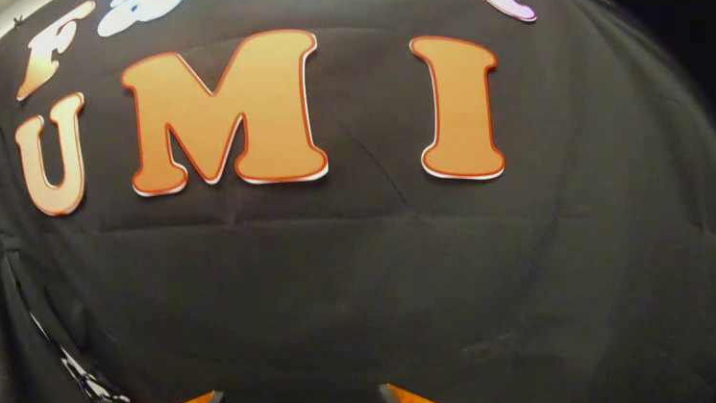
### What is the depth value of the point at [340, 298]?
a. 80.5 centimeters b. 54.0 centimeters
b

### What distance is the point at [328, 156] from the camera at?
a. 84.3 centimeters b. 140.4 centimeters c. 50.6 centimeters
c

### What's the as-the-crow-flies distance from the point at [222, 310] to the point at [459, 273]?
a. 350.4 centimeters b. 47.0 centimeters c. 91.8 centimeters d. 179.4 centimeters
b

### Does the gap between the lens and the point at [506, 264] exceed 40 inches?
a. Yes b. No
b

